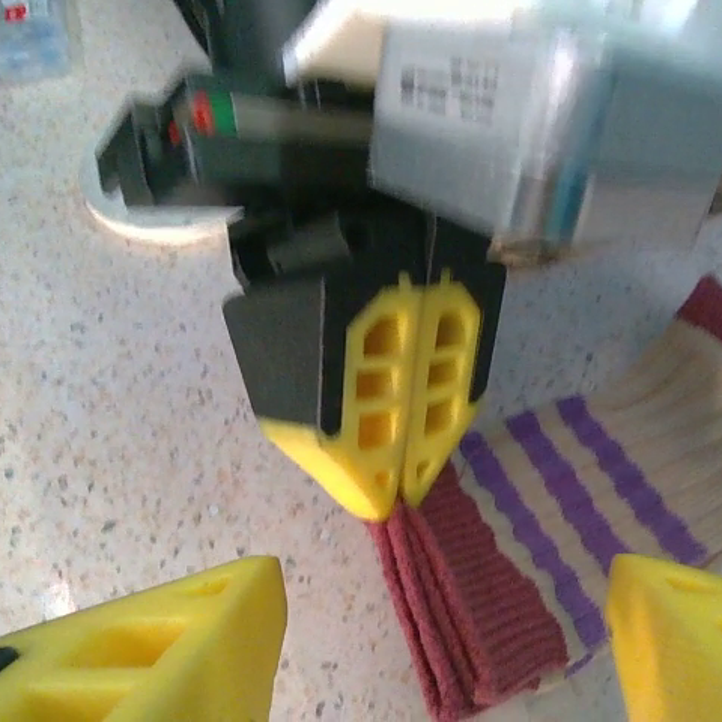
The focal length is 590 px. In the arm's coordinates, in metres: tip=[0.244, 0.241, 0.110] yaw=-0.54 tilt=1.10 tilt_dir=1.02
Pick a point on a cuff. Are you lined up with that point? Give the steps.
Cuff: pixel (480, 611)
Going straight down, the gripper lands at: (440, 664)
Error right in the picture ≈ 0.011 m
Error up in the picture ≈ 0.013 m
Picture right, in the arm's axes = (cos(yaw), sin(yaw)) = (cos(-0.54), sin(-0.54)) = (0.858, -0.514)
Picture up, in the arm's axes = (-sin(yaw), cos(yaw)) = (0.514, 0.858)
Move = error right × picture right + error up × picture up = 0.011 × (0.858, -0.514) + 0.013 × (0.514, 0.858) = (0.016, 0.005) m
New position = tip + move = (0.244, 0.241) + (0.016, 0.005) = (0.260, 0.246) m
Length of the move = √(0.016² + 0.005²) = 0.017 m
Lined up (within 0.02 m)? 0.017 < 0.02, so yes
